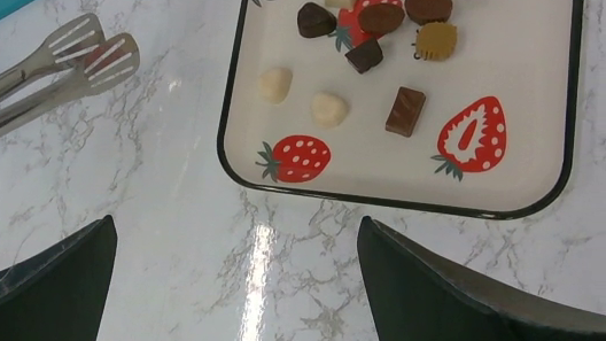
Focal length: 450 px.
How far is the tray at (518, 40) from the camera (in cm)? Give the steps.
Real size ~ 26.8 cm
Edges: (237, 33), (578, 57)
Size in pixels = sqrt((578 - 237)**2 + (57 - 33)**2) = 342 px
Depth = focal length * real size / size in pixels = 450 * 26.8 / 342 = 35.3 cm
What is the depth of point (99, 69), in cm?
36.1
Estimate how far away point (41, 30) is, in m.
0.542
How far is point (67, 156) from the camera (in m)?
0.490
